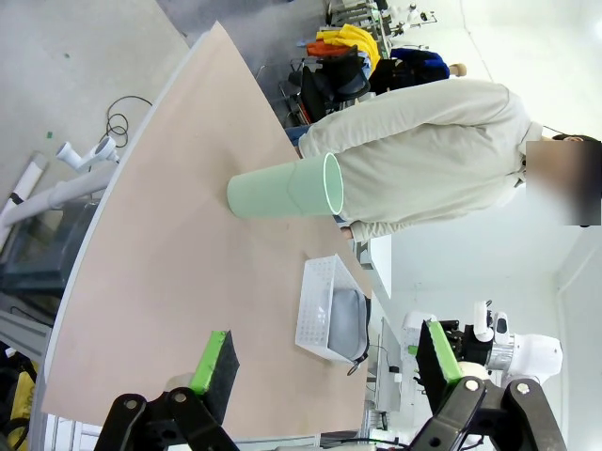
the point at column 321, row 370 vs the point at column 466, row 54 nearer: point at column 321, row 370
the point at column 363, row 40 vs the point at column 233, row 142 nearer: point at column 233, row 142
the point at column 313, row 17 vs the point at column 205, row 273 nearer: point at column 205, row 273
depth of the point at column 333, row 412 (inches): 33.9
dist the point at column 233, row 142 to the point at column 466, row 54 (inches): 199.1
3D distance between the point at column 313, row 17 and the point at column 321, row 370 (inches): 181.1
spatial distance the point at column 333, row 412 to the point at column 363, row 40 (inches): 113.4
